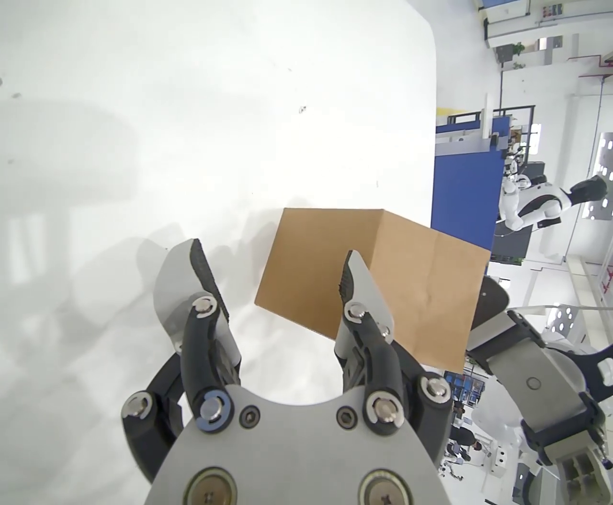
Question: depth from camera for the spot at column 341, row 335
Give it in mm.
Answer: 90 mm

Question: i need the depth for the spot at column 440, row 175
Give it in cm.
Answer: 98.3 cm

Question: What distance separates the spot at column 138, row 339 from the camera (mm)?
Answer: 117 mm

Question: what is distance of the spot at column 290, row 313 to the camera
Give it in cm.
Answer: 15.5 cm

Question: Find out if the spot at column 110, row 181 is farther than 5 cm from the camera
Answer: yes

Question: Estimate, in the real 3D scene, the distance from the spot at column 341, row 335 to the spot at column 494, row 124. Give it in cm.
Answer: 313.4 cm

